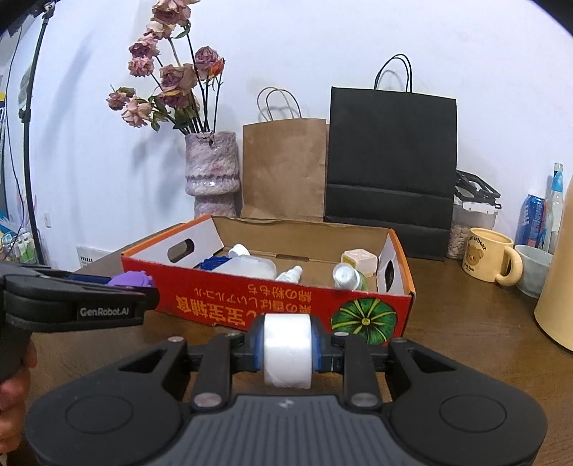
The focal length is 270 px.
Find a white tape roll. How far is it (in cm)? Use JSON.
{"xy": [287, 338], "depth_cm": 10.2}
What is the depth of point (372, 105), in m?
0.430
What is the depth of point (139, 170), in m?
0.765
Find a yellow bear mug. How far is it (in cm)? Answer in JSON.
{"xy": [490, 253], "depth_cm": 36.7}
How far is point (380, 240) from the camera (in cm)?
41.8
